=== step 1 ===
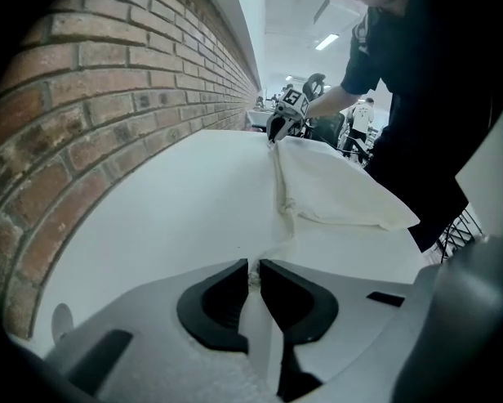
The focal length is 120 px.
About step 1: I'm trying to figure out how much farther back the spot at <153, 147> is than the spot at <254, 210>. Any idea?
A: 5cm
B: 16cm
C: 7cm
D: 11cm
D

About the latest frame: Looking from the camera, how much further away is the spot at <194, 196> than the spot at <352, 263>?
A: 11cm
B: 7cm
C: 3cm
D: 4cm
B

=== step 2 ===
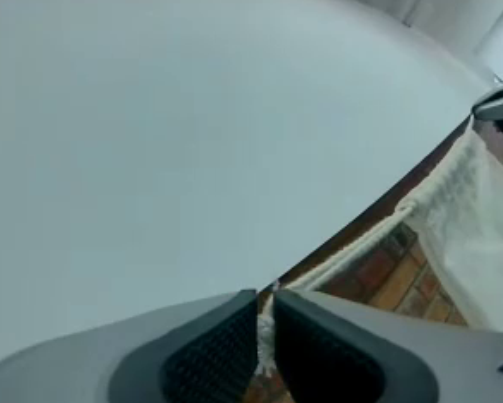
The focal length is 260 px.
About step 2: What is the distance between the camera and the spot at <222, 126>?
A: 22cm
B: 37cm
B

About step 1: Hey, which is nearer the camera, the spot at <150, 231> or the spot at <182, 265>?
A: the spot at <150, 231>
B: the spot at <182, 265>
B

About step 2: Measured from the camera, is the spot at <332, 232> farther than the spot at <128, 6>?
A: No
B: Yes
A

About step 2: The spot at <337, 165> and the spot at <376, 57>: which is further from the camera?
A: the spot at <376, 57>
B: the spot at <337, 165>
A

